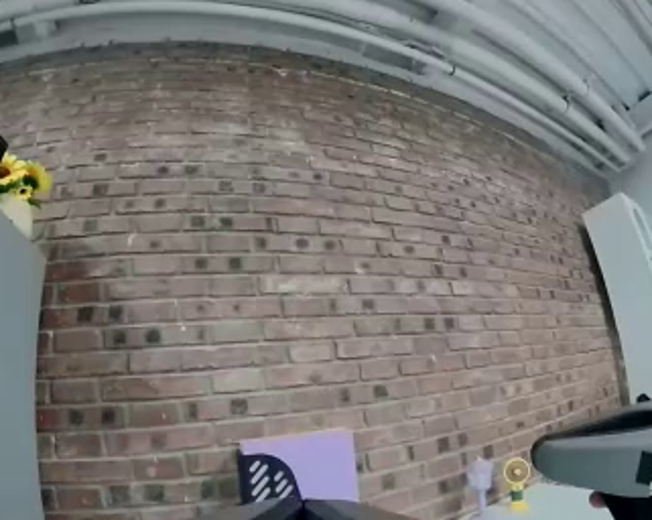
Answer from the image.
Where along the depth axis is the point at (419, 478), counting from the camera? 26 in
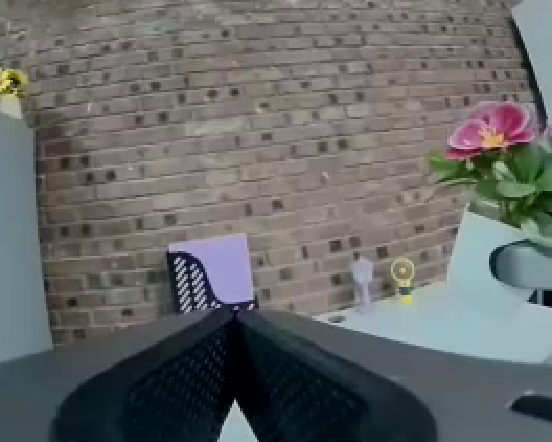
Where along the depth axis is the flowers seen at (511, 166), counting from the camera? 8 in
